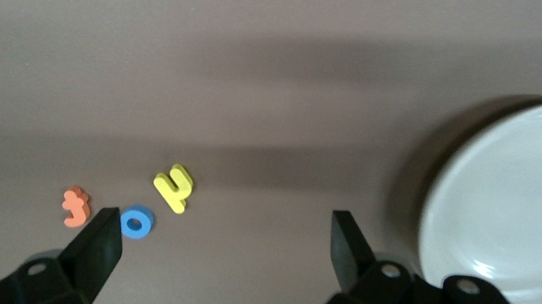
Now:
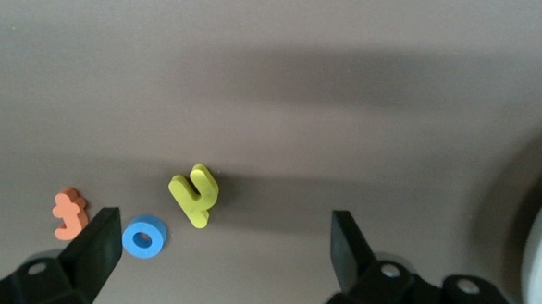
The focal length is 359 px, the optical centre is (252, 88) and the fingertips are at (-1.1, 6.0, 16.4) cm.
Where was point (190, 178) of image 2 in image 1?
[170, 175]
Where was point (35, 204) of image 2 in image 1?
[47, 199]
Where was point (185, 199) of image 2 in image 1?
[166, 191]
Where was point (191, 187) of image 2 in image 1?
[171, 182]
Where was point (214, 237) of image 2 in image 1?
[191, 220]
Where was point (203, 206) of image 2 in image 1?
[181, 196]
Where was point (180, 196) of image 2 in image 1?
[163, 189]
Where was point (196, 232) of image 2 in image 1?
[177, 216]
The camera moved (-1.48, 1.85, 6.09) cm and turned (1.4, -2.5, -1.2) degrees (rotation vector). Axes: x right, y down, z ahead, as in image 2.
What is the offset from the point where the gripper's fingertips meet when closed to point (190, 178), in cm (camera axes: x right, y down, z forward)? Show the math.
Match in image 1: (170, 175)
Lens distortion: small
With the camera's turn undone = (170, 175) rotated by (-1.4, 2.5, 1.2) degrees = (184, 182)
Shift in x = 184 - 190 = -6 px, too small to triangulate
Depth ~ 20.2 cm
Right of the camera = (x - centre x) * depth / focal length = (190 - 252) * 20.2 / 359 = -3.5 cm
Down from the camera = (y - centre y) * depth / focal length = (178 - 88) * 20.2 / 359 = 5.1 cm
From the fingertips = (right, down, depth) - fingertips = (-3.5, 5.1, 20.2) - (-1.1, 6.0, 16.4) = (-2.4, -0.9, 3.8) cm
Between the fingers? no
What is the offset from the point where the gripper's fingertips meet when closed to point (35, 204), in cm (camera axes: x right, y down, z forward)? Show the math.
Match in image 1: (47, 199)
Lens distortion: small
With the camera's turn undone = (47, 199) rotated by (-1.4, 2.5, 1.2) degrees = (64, 202)
Shift in x = 64 - 35 = 29 px
Pixels from centre = 64 - 252 = -188 px
Depth = (focal length * move right - pixels from centre * move ahead) / shift = (359 * (-1.48) - (-188) * 6.09) / 29 = (-531.32 - (-1144.92)) / 29 = 613.6 / 29 = 21.2 cm
Right of the camera ~ -13.0 cm
Down from the camera ~ 7.0 cm
From the fingertips = (right, down, depth) - fingertips = (-13.0, 7.0, 21.2) - (-1.1, 6.0, 16.4) = (-11.9, 1.0, 4.8) cm
Between the fingers? no
